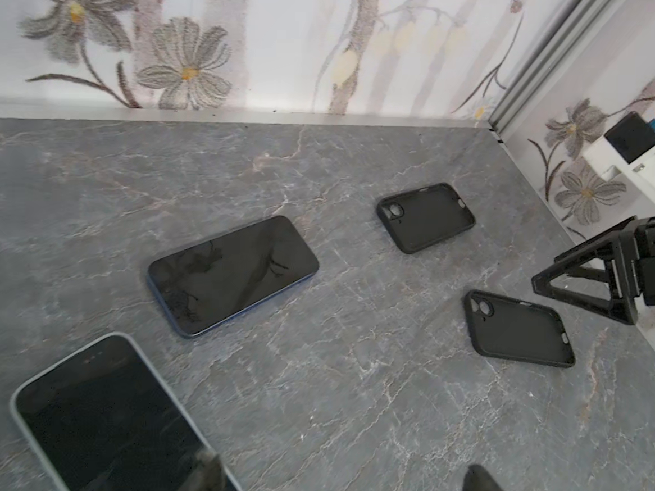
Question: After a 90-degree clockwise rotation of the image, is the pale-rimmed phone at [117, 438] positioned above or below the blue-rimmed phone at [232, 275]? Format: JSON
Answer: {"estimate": "above"}

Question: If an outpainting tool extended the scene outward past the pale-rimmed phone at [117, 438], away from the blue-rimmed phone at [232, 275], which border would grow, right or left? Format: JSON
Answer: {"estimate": "left"}

